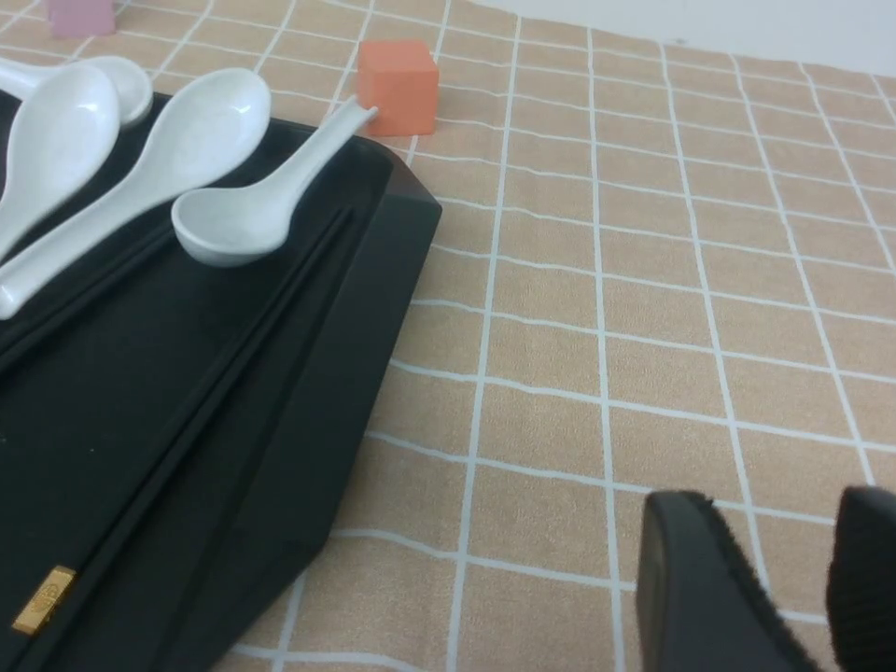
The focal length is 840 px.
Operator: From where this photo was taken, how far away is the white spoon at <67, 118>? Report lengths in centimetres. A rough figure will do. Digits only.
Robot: 38
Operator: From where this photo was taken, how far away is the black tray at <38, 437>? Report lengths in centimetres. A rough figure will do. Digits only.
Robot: 28
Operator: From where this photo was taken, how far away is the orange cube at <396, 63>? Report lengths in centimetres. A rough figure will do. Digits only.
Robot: 42
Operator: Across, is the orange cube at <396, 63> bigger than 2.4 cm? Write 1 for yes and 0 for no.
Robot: 1
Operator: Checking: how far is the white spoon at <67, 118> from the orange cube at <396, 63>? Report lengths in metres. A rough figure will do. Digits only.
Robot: 0.15
